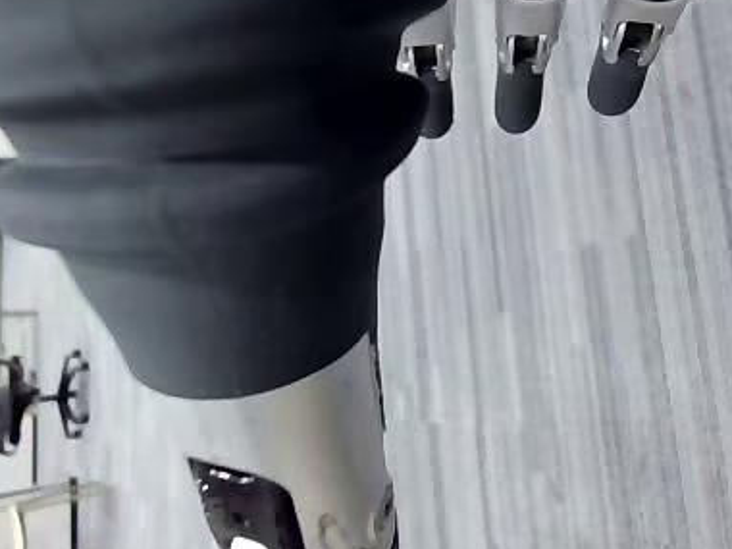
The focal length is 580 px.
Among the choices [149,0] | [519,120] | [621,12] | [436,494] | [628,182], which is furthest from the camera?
[436,494]

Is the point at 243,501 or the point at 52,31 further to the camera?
the point at 243,501

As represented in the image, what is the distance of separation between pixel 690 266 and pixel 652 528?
0.989ft

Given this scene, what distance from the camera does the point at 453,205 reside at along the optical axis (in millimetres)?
909

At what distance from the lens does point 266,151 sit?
1.98 inches

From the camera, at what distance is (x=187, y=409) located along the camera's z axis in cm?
6.5

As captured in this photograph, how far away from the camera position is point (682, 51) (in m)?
0.584

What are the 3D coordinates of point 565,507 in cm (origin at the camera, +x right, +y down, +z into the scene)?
(26.0, 30.2, 75.1)

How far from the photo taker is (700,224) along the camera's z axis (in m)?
0.579

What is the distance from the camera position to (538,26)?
13.6 cm

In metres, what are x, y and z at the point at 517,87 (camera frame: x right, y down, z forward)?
(0.045, -0.056, 0.167)

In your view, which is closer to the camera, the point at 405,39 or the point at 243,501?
the point at 243,501

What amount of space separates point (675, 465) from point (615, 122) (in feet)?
1.307

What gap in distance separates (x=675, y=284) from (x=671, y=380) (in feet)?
0.353

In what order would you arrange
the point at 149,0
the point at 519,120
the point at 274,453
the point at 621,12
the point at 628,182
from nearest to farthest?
the point at 149,0 < the point at 274,453 < the point at 621,12 < the point at 519,120 < the point at 628,182

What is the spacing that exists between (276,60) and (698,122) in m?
0.653

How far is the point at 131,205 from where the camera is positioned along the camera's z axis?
5.2 centimetres

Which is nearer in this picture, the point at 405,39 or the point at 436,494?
the point at 405,39

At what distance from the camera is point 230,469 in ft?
0.216

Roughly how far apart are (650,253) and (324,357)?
660mm

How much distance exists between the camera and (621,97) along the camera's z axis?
0.165 metres

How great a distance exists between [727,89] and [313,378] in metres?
0.640

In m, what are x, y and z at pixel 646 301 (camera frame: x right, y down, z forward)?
(0.322, 0.031, 0.640)
